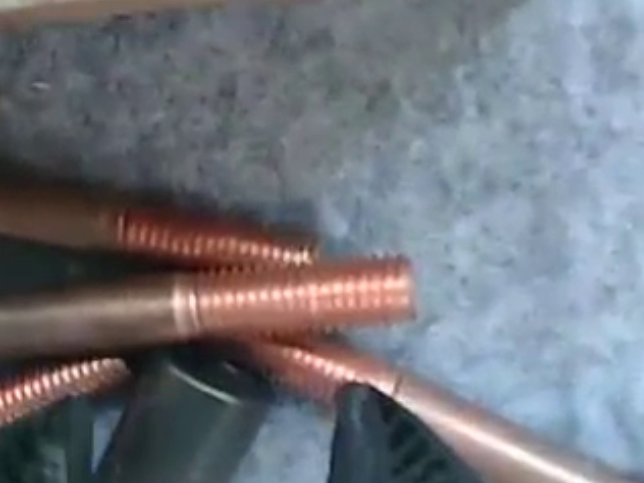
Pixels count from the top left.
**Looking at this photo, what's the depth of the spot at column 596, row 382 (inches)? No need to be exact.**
4 inches

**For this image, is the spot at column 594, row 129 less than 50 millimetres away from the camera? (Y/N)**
N

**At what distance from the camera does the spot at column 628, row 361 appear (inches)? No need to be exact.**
4 inches

